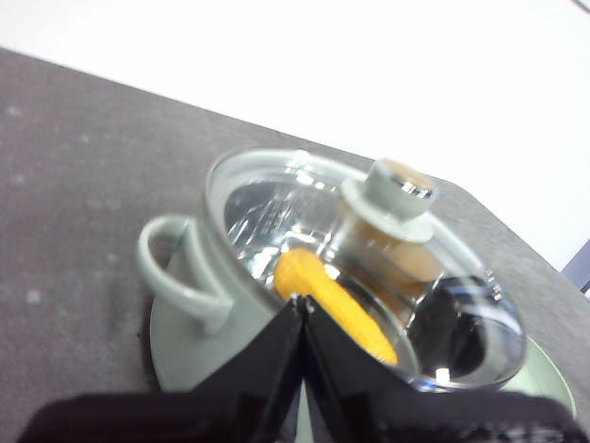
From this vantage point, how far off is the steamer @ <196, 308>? 0.215 m.
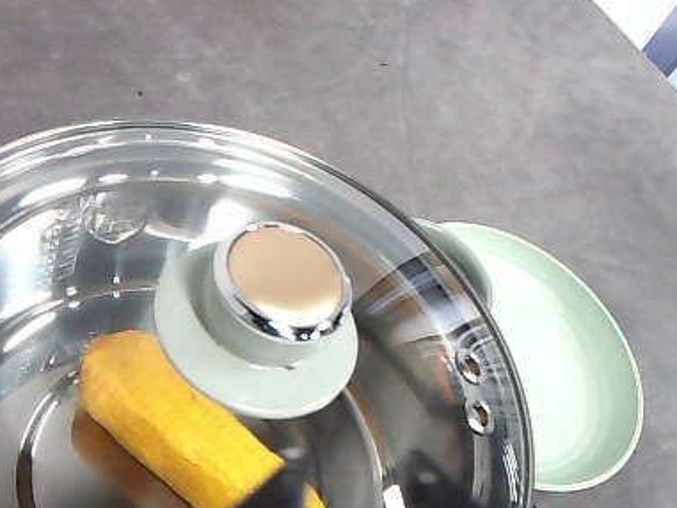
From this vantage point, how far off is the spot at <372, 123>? 0.647 m.
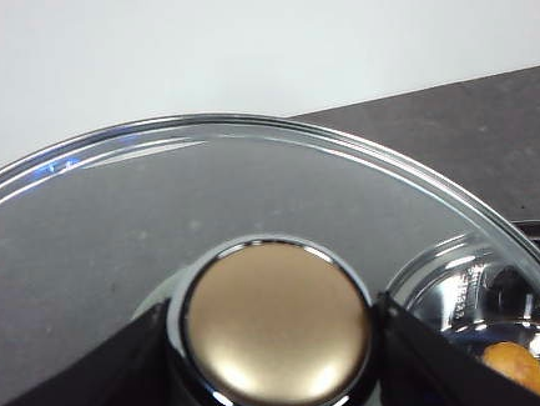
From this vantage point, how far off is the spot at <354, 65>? 0.844 m.
